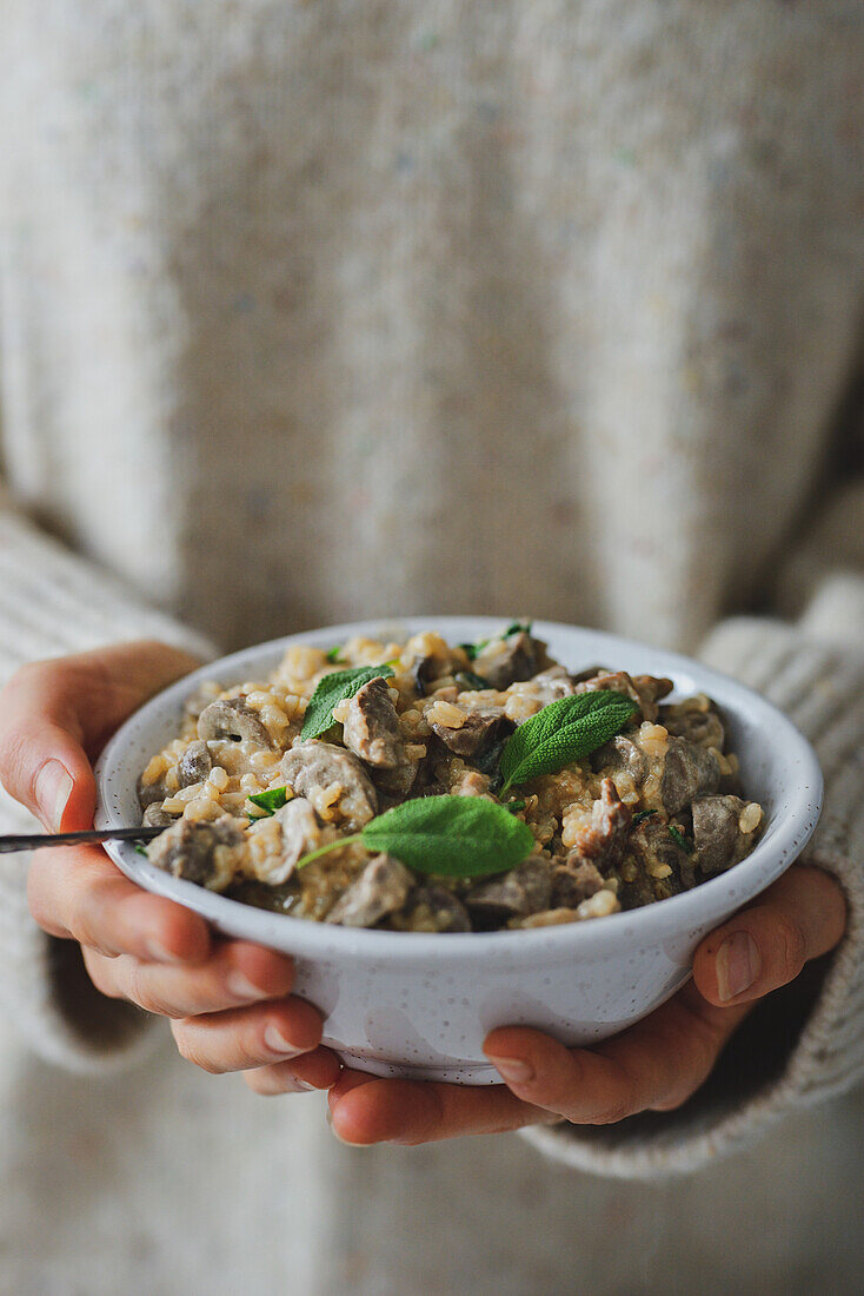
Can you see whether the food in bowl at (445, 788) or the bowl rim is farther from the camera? the food in bowl
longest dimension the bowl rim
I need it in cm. around 16.9 cm
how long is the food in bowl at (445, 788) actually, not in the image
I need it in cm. around 16.2 cm
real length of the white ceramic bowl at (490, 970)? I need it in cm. around 15.6 cm
